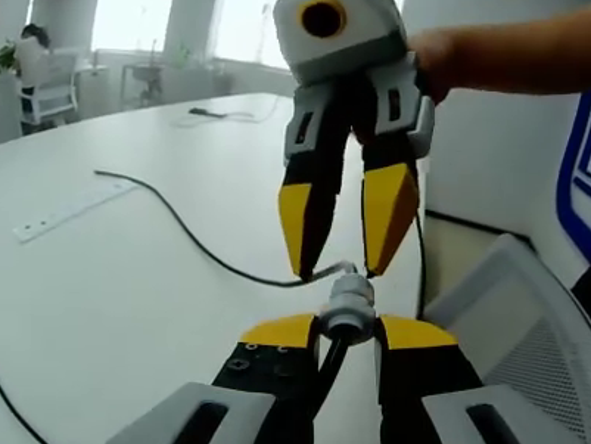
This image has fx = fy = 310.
From the lens, the spot at (146, 46) is about 3.094 metres away.
The depth of the spot at (121, 137) is 0.867 metres.
From the viewpoint of this photo, the spot at (302, 220) is 0.156 metres away.
Of the spot at (296, 154) and the spot at (507, 157), the one sitting further away is the spot at (507, 157).
